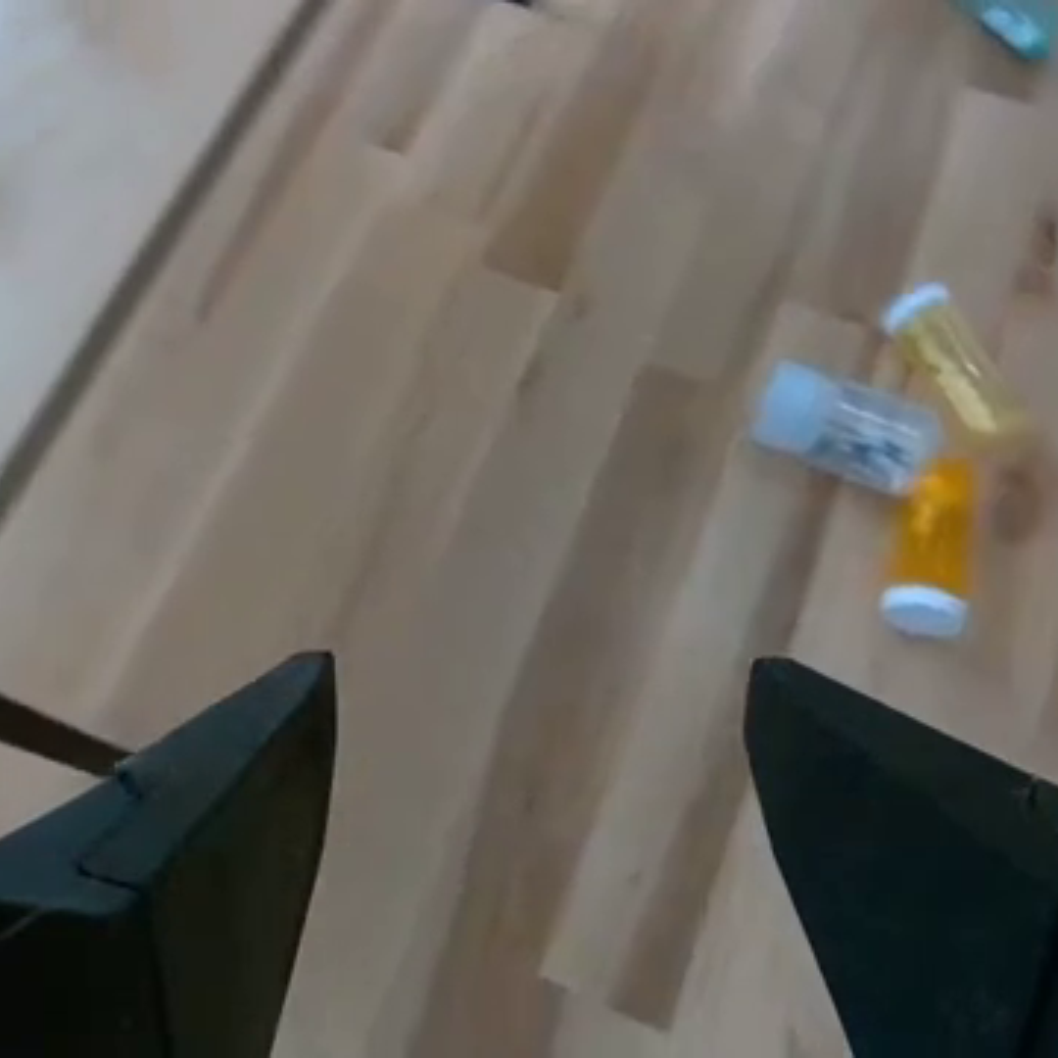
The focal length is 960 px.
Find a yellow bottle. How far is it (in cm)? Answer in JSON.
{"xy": [927, 577], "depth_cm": 33.4}
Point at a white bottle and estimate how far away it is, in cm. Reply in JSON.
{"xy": [868, 436], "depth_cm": 35.5}
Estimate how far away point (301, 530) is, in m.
0.370
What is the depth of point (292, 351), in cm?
39.8
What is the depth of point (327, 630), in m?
0.357
